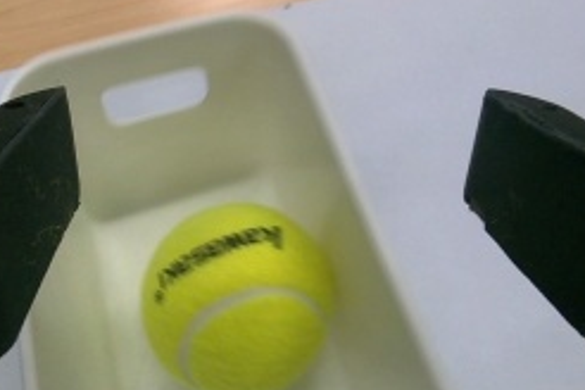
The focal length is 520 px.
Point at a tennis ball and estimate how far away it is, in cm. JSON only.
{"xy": [238, 286], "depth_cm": 15.7}
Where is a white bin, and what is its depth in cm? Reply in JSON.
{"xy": [200, 122], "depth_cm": 21.7}
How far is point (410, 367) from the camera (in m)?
0.131
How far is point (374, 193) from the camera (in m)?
0.249
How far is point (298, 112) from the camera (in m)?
0.175
